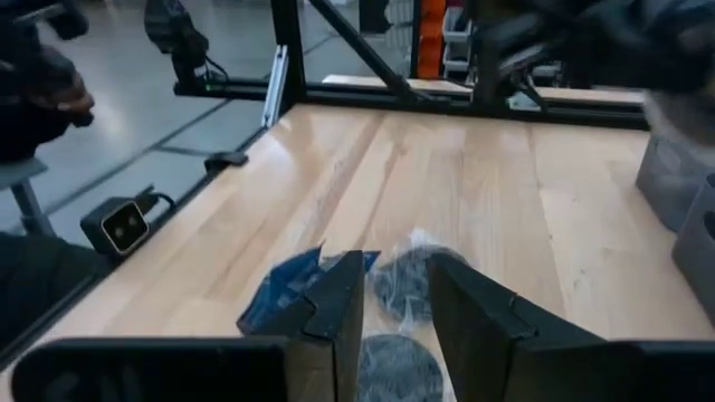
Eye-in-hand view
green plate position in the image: green plate not found
pixel of the discs: column 399, row 278
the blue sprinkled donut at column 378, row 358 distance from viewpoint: not in frame
